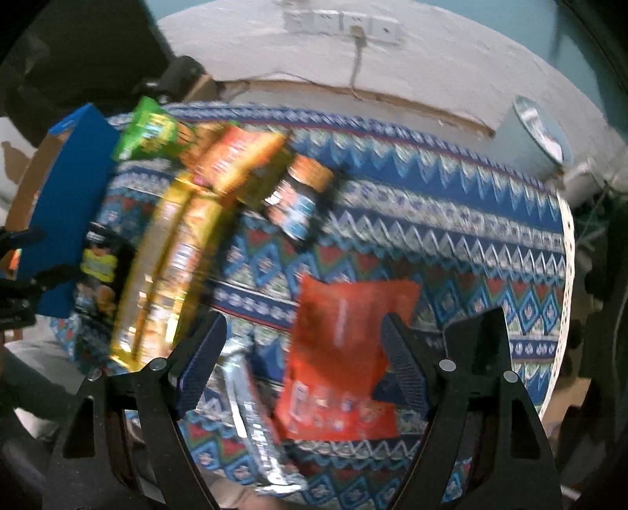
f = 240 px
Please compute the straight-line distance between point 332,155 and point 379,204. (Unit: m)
0.071 meters.
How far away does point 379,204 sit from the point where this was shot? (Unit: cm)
22.9 centimeters.
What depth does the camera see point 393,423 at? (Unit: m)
0.147 meters.
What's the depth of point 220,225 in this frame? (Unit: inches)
8.6 inches.
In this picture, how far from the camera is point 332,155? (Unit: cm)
23.8 centimeters.
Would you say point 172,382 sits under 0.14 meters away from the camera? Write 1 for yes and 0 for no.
1
